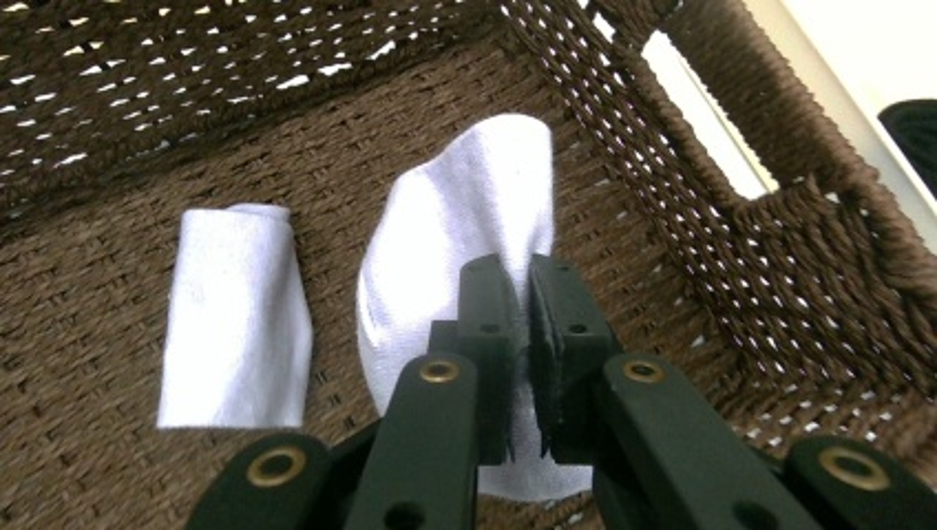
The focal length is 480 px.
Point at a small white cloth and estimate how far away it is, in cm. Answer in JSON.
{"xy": [239, 332], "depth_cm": 17.6}
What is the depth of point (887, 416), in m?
0.17
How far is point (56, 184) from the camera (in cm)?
21.6
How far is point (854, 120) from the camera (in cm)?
22.8
